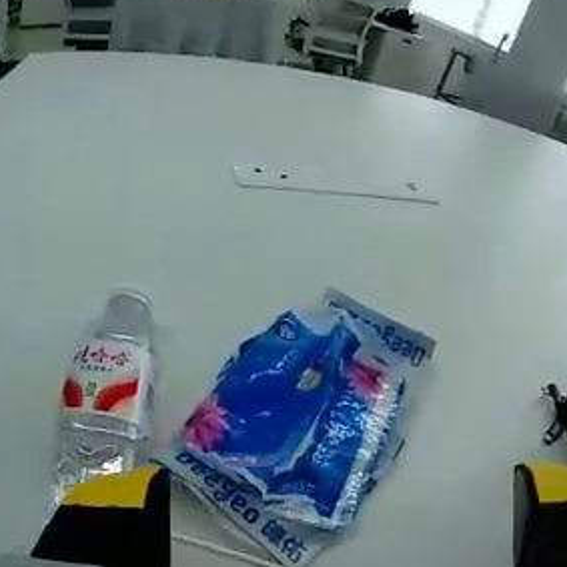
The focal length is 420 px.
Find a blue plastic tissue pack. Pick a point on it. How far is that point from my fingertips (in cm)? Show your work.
Where the fingertips would meet: pixel (333, 449), depth ~ 12.4 cm
Blue plastic tissue pack: pixel (297, 429), depth ~ 23.5 cm
Ahead = object depth - fingertip depth = 23.5 - 12.4 = 11.1 cm
Right of the fingertips ~ -2.3 cm
Down from the fingertips ~ 3.3 cm
Total distance = sqrt(ahead**2 + right**2 + down**2) = sqrt(11.1**2 + (-2.3)**2 + 3.3**2) = 11.8 cm
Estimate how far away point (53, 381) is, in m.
0.231
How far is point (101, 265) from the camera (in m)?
0.320
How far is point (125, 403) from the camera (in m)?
0.190
